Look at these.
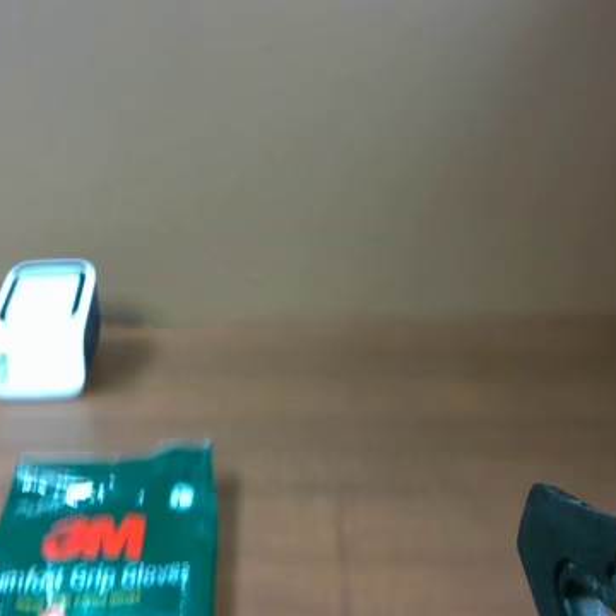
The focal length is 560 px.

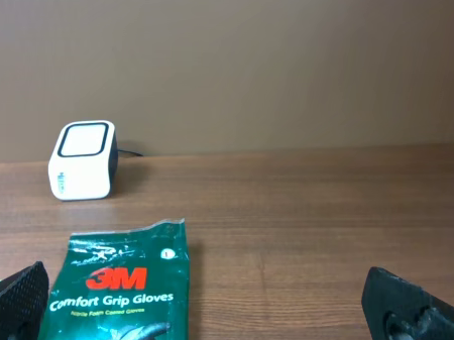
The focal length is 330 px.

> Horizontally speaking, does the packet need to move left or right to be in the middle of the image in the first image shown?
right
